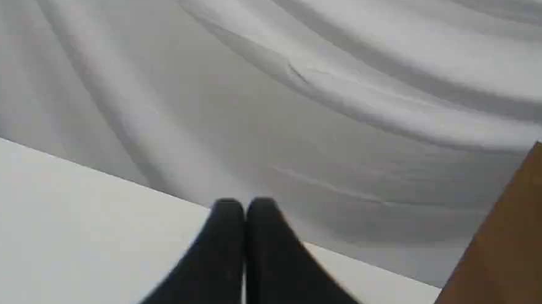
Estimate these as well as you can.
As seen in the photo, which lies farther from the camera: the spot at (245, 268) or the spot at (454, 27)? the spot at (454, 27)
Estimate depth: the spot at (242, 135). around 1.29 m
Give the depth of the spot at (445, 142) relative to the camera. around 1.35 m
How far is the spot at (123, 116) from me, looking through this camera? around 1.25 m
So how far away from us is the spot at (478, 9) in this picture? around 1.27 m
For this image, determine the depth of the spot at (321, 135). around 1.30 m
